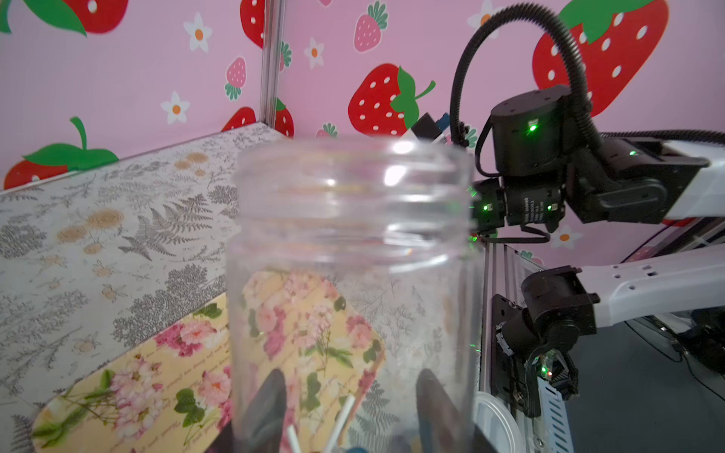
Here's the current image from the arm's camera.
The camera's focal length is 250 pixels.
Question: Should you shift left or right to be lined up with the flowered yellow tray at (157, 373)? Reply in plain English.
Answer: With respect to the fingers, the flowered yellow tray at (157, 373) is located on the left.

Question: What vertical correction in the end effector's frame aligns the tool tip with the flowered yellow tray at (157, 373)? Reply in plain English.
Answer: The TCP, moving up or down in the gripper frame to center on the flowered yellow tray at (157, 373), needs to go 15.4 cm down.

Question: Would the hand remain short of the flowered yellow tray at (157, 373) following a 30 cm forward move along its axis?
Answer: No

